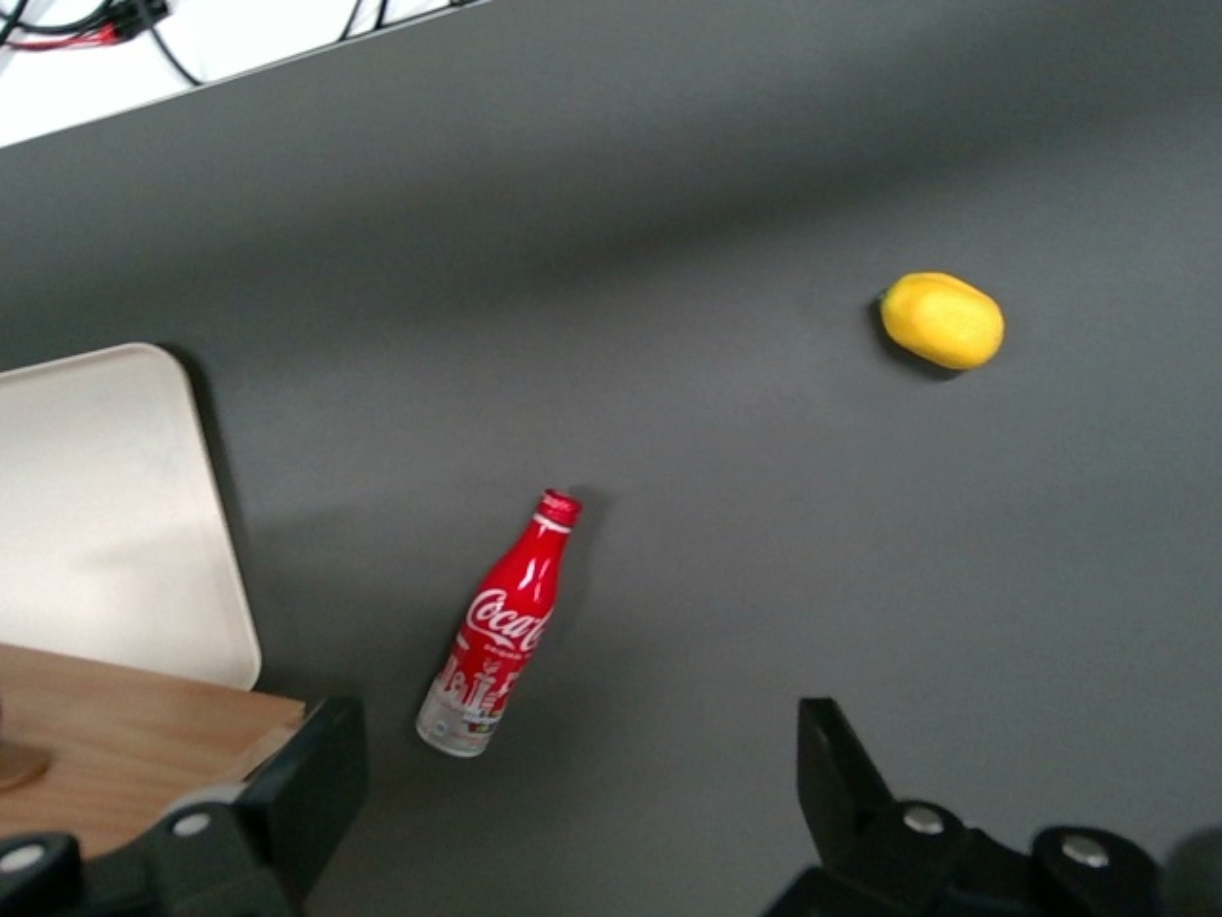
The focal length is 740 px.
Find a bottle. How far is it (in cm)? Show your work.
Location: (510, 610)
Opposite edges: (442, 749), (566, 494)
Span in the image = sqrt((566 - 442)^2 + (749 - 494)^2) = 284 px
True span: about 19.1 cm
Distance = focal length * true span / span in the image = 740 * 19.1 / 284 = 49.8 cm
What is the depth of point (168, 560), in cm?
53.1
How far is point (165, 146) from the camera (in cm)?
50.2
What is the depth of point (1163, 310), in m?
0.506
